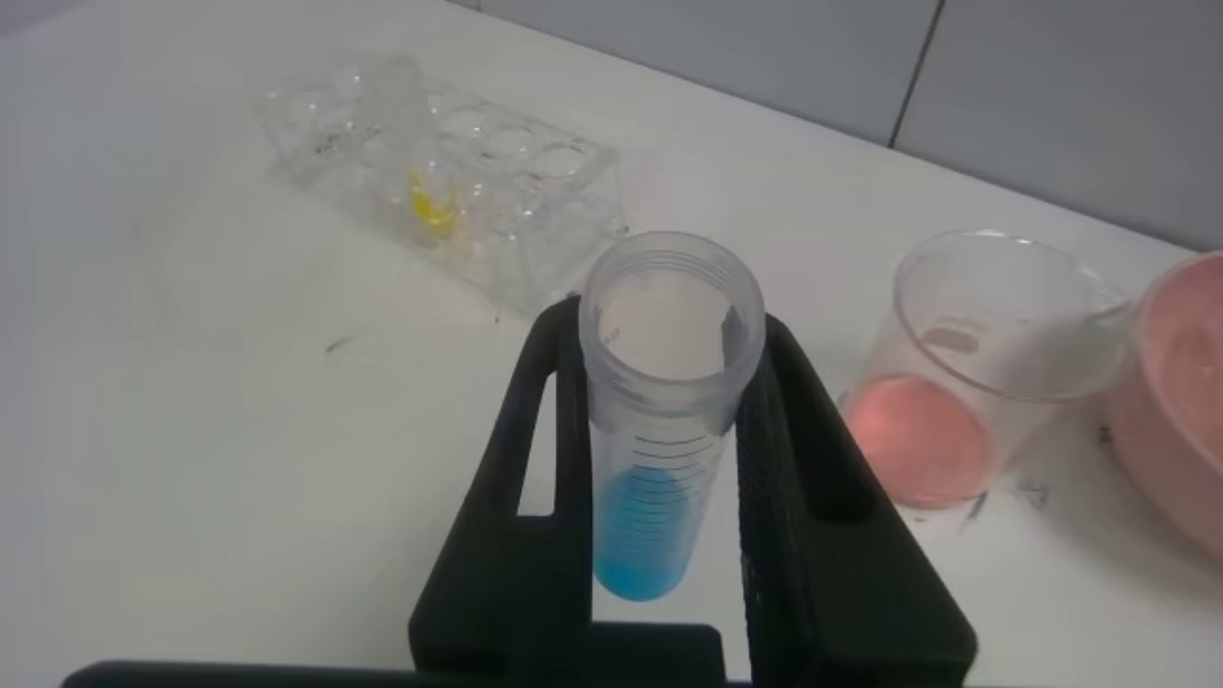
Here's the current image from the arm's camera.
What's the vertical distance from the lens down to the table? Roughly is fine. It's 287 mm up.
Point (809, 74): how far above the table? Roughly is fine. Its height is 33 mm.
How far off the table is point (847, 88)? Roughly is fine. It's 31 mm up.
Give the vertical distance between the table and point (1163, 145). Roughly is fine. It's 52 mm up.
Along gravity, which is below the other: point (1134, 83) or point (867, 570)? Point (1134, 83) is lower.
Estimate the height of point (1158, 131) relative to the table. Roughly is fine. Its height is 59 mm.
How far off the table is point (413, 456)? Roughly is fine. Its height is 0 mm.
